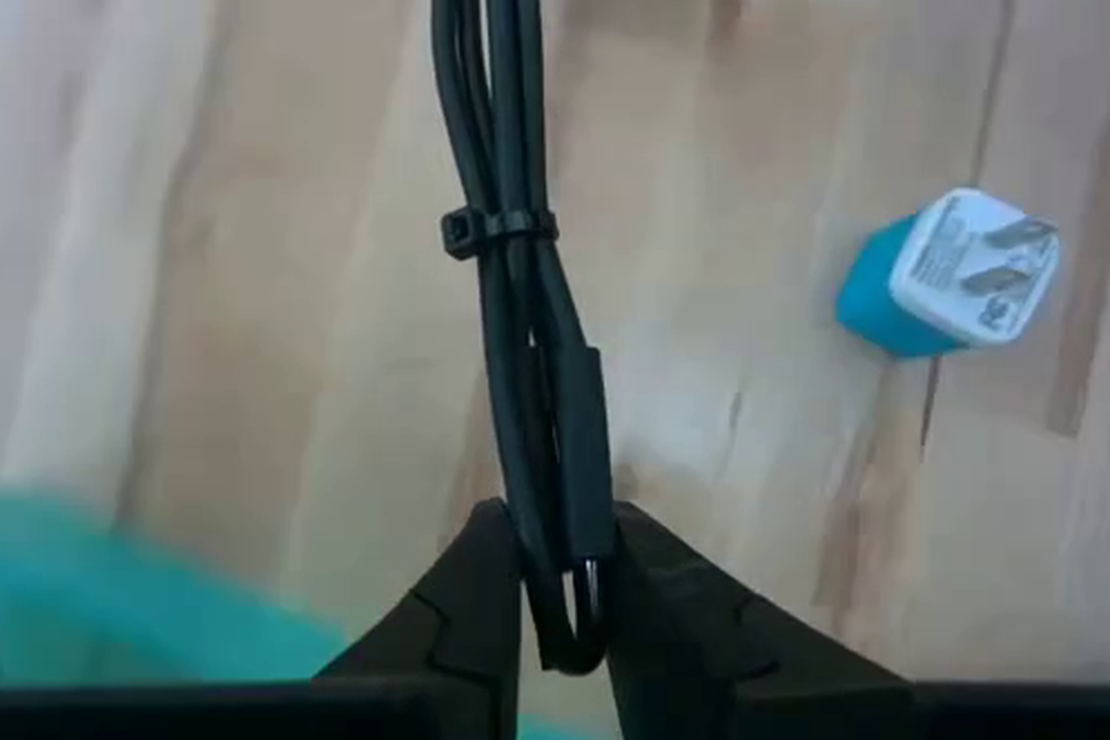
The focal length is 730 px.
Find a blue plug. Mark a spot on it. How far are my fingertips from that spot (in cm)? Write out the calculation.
Where the fingertips would meet: pixel (561, 536), depth ≈ 11.0 cm
Blue plug: pixel (946, 273), depth ≈ 15.3 cm
Ahead = object depth - fingertip depth = 15.3 - 11.0 = 4.3 cm
Right of the fingertips ≈ 8.7 cm
Down from the fingertips ≈ -4.8 cm
Total distance = √(ahead² + right² + down²) = √(4.3² + 8.7² + (-4.8)²) = 10.8 cm
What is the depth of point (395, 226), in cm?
18.1
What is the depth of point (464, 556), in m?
0.085
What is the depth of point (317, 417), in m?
0.180
